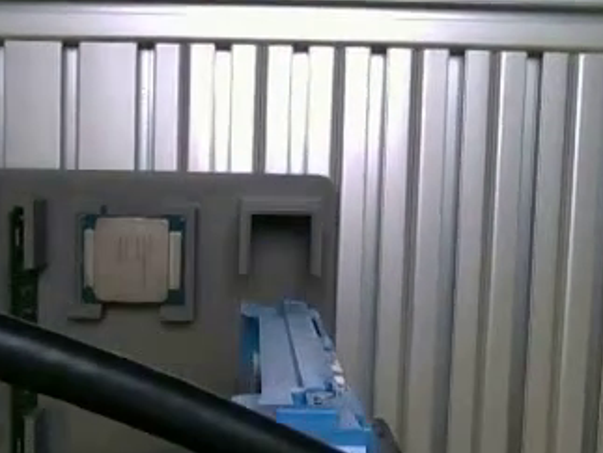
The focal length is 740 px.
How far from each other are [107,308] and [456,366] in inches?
7.29

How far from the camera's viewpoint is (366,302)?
38.9 cm

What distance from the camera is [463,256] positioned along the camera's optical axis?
389mm

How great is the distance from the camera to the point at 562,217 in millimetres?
395

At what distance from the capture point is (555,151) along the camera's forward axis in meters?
0.391

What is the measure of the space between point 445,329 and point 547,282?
58mm

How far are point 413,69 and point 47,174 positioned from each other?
0.643 feet

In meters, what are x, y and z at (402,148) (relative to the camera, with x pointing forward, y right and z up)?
(0.386, 0.052, 0.040)

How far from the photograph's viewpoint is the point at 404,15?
38.7cm

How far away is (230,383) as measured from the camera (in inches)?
14.89

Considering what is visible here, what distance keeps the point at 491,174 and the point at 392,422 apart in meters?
0.140

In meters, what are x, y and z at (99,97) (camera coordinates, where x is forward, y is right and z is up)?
(0.376, -0.105, 0.067)

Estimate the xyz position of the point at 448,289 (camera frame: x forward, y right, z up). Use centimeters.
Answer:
(39.1, 7.7, -3.4)

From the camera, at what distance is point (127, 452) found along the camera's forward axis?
14.89 inches

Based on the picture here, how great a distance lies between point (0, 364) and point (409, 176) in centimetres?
33.1

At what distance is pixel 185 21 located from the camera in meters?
0.378

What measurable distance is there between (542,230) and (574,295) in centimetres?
3.9

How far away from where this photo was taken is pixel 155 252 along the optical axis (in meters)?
0.361
